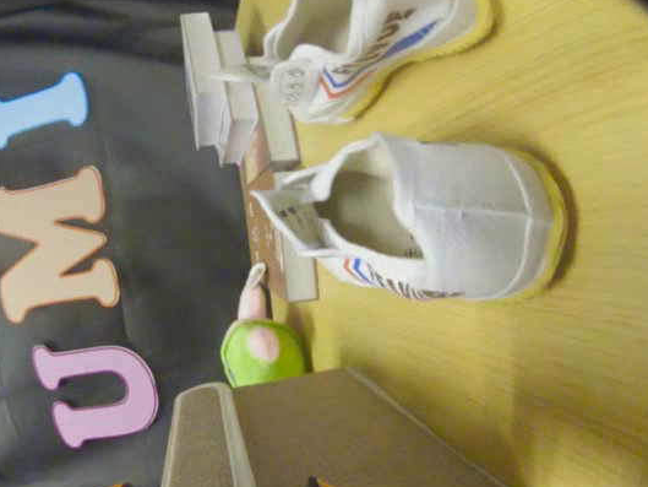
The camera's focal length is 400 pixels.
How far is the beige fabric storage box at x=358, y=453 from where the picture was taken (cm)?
20.5 cm.

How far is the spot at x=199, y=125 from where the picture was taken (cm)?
54.8 cm.

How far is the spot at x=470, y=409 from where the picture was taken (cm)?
20.9 cm.

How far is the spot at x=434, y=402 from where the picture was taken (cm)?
25.0 cm.

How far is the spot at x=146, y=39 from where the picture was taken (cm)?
89.7 cm.

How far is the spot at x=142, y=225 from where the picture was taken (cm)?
88.8 cm.

